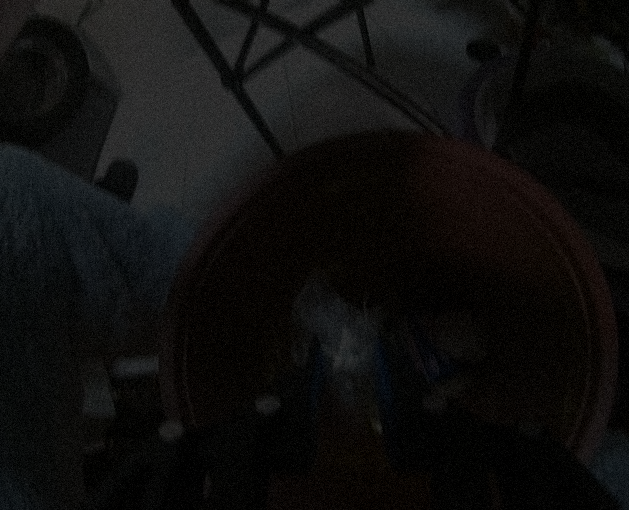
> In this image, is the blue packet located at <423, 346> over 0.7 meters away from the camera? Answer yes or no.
No
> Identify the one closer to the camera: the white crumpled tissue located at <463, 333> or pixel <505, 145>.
pixel <505, 145>
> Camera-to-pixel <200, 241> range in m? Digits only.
0.191
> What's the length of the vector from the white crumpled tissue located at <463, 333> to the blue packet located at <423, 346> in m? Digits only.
0.046
